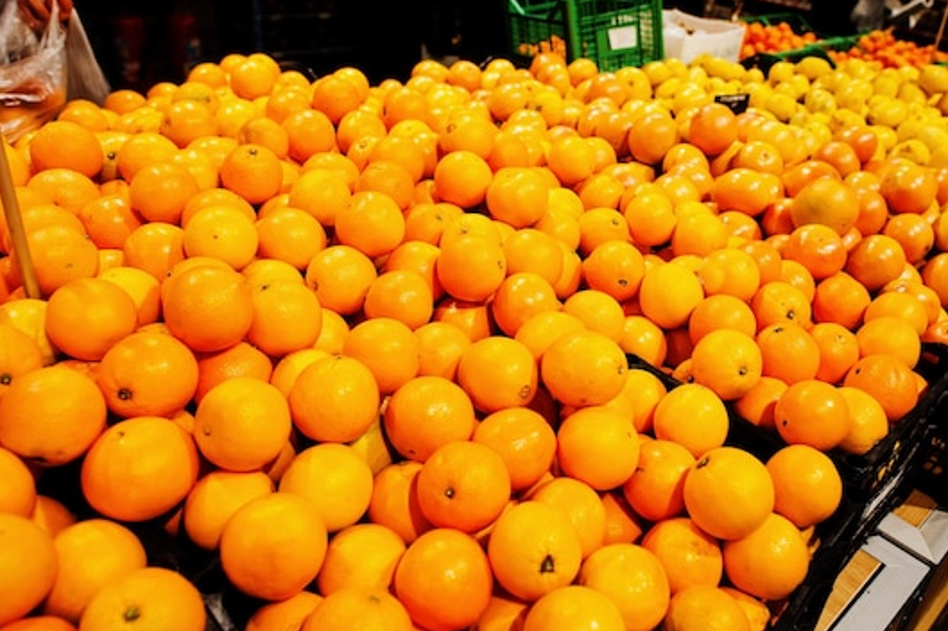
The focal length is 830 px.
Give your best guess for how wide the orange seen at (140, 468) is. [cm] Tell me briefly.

From the image, the width of the orange seen at (140, 468) is estimated at 8 cm.

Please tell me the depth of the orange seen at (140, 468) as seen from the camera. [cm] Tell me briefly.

In this image, the depth of the orange seen at (140, 468) is roughly 54 cm.

